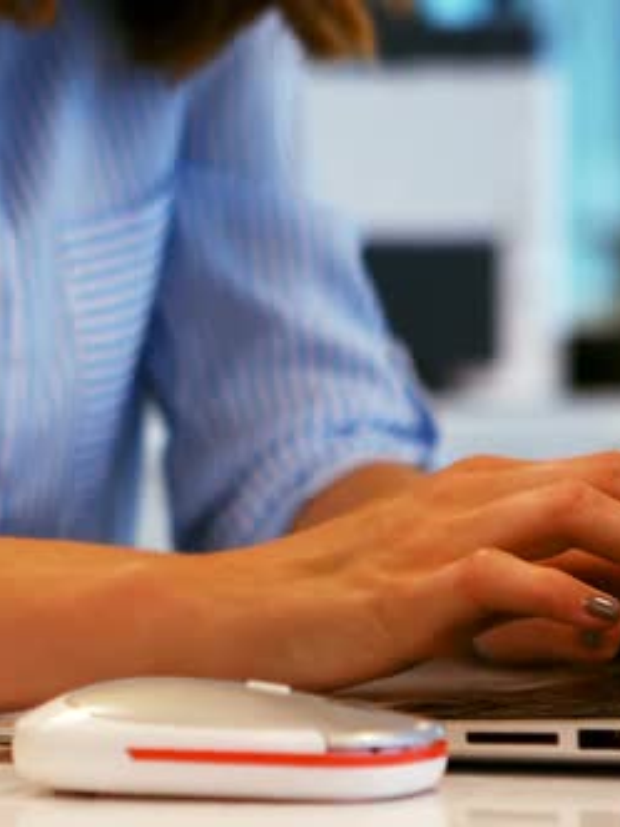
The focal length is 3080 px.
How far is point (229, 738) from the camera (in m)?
0.755
